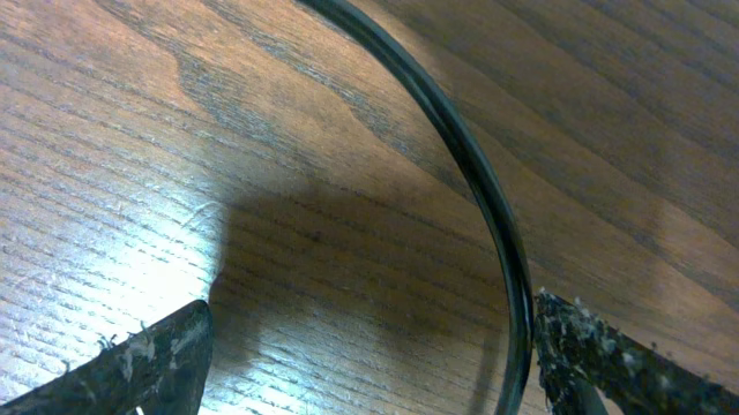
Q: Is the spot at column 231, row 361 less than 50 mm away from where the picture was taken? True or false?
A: false
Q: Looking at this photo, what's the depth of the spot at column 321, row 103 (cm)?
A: roughly 9.7 cm
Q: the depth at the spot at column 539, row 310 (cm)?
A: roughly 8.7 cm
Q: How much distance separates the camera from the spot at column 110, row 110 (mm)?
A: roughly 93 mm
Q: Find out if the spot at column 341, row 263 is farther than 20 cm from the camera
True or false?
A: false
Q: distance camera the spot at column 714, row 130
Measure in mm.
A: roughly 106 mm
